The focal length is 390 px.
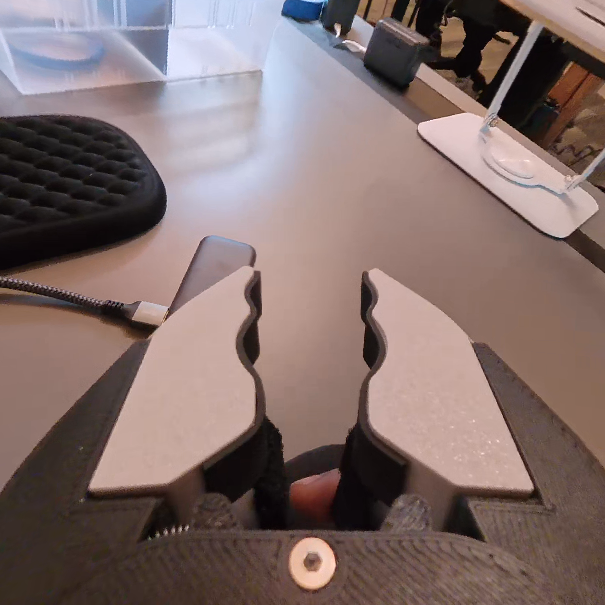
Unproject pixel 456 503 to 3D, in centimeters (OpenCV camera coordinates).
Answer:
(2.5, 3.3, 6.2)

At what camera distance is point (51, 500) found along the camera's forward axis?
62 mm

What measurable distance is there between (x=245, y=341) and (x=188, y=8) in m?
0.393

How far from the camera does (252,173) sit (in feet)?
1.143

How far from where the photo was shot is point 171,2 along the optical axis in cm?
34.2

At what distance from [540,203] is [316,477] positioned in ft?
1.413

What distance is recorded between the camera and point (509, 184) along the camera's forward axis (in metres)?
0.462

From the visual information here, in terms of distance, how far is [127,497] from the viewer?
2.47 inches

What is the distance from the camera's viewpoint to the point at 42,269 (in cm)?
23.7

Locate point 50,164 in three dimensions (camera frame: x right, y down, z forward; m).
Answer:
(-0.168, -0.092, 0.262)

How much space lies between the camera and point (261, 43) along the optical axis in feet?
1.448

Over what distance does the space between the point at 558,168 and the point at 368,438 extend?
0.629m

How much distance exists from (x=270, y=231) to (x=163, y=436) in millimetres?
252

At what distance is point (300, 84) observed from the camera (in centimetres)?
48.0

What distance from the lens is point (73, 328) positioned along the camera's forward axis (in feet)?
0.725

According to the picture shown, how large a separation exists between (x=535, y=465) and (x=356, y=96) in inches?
20.80

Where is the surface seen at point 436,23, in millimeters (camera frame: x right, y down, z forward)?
(671, -1390, 1895)

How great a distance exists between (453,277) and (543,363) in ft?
0.318
